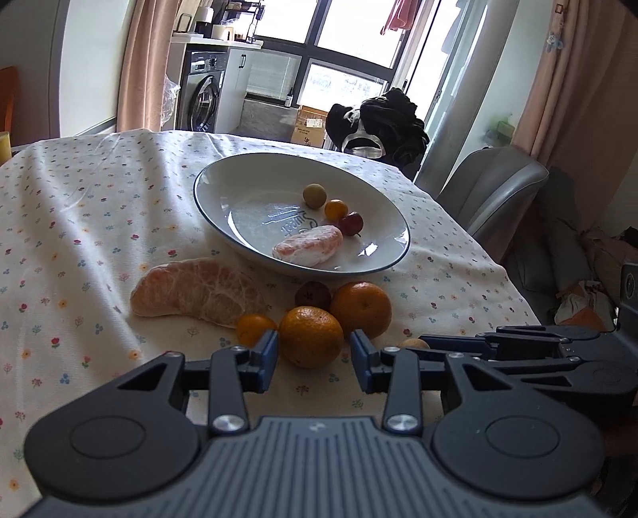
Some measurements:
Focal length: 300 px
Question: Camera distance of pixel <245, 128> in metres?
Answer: Approx. 2.59 meters

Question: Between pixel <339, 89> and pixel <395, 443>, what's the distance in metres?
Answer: Approx. 2.94 meters

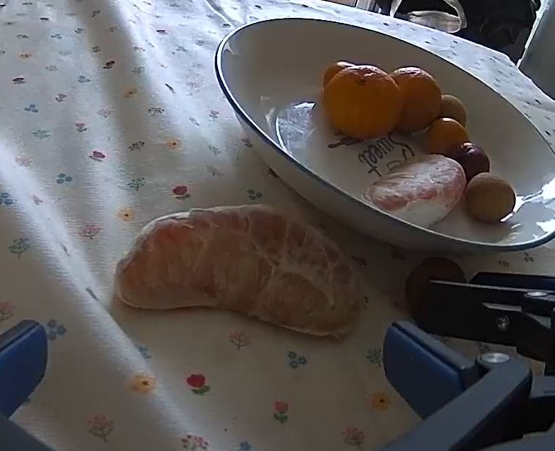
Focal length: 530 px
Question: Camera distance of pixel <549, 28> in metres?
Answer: Approx. 1.17 meters

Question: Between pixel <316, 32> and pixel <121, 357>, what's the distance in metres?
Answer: Approx. 0.25 meters

